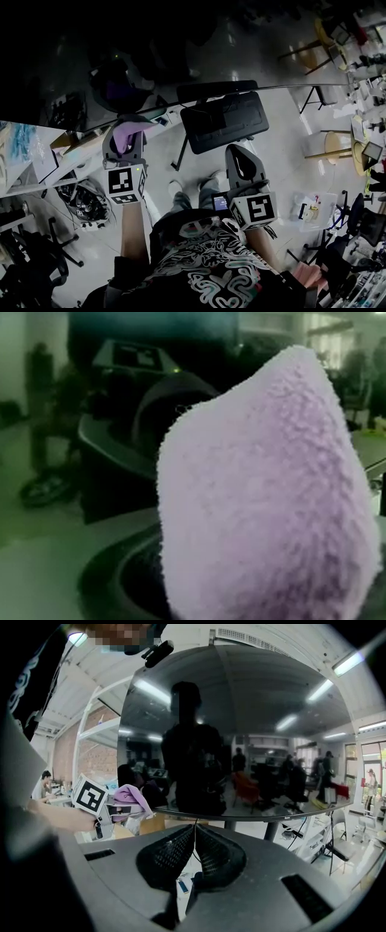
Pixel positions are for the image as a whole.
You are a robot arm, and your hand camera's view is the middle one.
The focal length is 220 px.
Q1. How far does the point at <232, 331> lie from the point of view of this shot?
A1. 0.097 metres

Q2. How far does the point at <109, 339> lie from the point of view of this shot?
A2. 0.085 metres

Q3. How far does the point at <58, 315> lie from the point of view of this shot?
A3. 0.075 metres

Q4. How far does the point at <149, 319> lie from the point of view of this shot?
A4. 0.083 metres

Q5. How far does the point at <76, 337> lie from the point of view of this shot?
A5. 0.081 metres

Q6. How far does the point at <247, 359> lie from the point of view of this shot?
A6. 0.106 metres

